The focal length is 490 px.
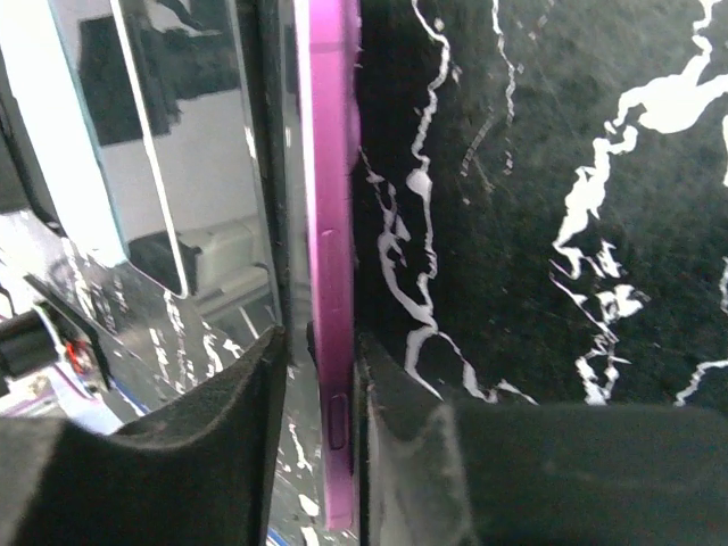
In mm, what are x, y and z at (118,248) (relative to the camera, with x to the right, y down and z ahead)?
(-143, -14, 279)

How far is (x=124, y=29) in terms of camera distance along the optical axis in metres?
0.183

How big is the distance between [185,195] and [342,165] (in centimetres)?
12.0

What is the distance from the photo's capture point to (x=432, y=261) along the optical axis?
0.438 ft

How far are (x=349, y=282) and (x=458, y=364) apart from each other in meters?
0.045

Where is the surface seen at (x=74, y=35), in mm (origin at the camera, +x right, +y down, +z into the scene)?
(-131, -107, 216)

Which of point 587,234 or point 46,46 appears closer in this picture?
point 587,234

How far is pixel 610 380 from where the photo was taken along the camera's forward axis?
0.368 feet

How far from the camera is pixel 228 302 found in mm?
220

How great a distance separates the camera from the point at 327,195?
4.33 inches

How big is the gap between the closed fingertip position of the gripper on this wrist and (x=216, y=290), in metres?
0.092

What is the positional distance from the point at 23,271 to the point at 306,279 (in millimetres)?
531

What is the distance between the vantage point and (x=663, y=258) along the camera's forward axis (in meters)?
0.095

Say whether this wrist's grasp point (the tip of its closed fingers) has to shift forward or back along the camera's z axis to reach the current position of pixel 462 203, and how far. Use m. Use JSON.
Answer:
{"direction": "back", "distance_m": 0.028}

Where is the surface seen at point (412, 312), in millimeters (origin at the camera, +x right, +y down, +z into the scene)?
(14, 12, 146)

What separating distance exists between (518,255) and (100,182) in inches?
9.16

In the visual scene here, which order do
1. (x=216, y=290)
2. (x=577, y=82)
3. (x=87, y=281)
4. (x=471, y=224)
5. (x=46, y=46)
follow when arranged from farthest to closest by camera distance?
(x=87, y=281)
(x=46, y=46)
(x=216, y=290)
(x=471, y=224)
(x=577, y=82)

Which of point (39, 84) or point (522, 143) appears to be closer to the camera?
point (522, 143)

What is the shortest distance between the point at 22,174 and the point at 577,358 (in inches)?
16.54

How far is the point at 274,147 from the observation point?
0.157 metres

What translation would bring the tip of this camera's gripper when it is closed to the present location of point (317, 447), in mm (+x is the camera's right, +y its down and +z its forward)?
(-6, 58, 69)

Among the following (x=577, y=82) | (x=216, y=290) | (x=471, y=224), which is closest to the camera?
(x=577, y=82)

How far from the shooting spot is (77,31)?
21.1 centimetres

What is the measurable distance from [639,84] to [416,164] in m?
0.051

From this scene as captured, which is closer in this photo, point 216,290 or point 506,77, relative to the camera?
point 506,77

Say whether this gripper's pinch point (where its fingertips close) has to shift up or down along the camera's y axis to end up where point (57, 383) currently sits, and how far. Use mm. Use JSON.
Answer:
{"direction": "down", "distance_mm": 136}

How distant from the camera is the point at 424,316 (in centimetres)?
14.3
